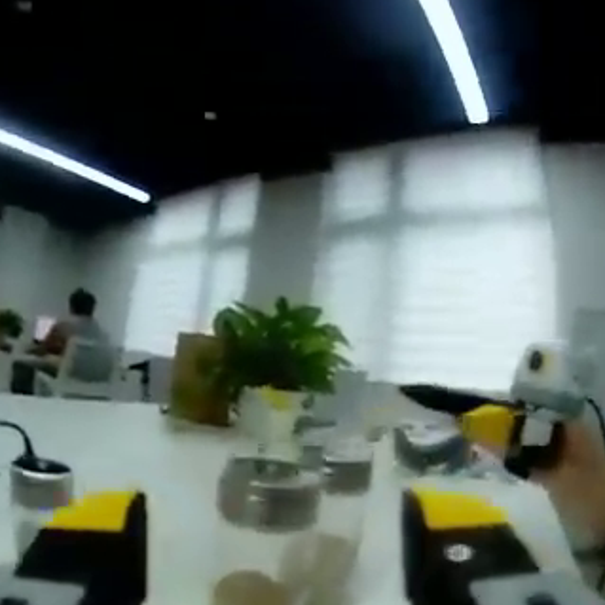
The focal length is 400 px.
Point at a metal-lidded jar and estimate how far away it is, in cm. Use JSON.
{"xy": [40, 480], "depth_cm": 19.9}
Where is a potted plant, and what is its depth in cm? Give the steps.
Location: (279, 357)
Edges: (227, 401), (319, 308)
Span in the image = √((319 - 227)² + (401 - 308)²) = 131 px
True span ≈ 34.7 cm
Distance = focal length · true span / span in the image = 400 · 34.7 / 131 = 106.0 cm
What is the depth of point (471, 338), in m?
2.190
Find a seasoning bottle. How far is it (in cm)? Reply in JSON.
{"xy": [268, 503], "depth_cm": 17.4}
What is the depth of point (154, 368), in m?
3.666
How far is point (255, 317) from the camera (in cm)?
105.6
